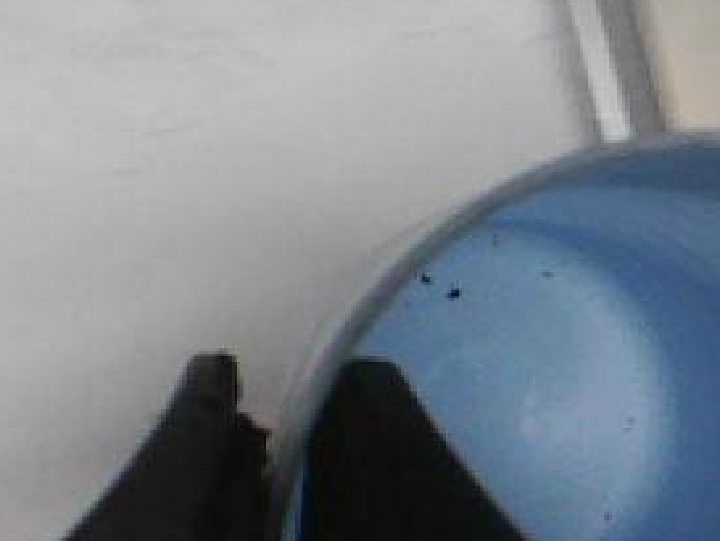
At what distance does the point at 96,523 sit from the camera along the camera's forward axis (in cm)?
9.2

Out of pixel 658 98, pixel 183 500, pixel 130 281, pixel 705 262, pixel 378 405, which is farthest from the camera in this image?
pixel 130 281

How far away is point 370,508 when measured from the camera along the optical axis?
3.87 inches

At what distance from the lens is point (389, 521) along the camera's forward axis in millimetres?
95

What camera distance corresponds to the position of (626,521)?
7.61 inches

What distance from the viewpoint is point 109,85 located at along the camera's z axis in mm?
278

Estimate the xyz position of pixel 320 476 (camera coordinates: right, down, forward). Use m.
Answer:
(-0.003, 0.018, 0.114)

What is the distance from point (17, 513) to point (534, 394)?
0.428 feet

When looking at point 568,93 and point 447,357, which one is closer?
point 447,357

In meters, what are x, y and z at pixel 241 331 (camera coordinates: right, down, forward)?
(-0.026, 0.013, 0.280)

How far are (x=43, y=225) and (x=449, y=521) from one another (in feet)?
0.65

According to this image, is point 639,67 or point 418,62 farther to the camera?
point 418,62

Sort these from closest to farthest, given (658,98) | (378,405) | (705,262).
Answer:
1. (378,405)
2. (705,262)
3. (658,98)

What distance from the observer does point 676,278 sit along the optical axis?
18.4cm

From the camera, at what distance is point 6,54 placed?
276 millimetres

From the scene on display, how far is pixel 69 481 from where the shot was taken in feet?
0.91

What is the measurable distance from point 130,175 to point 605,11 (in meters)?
0.11

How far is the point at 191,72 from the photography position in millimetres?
280

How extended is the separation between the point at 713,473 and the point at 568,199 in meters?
0.04

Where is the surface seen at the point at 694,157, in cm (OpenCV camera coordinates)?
(4.2, -1.4, 16.3)

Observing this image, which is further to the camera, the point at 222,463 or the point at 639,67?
the point at 639,67

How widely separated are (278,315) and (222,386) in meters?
0.16
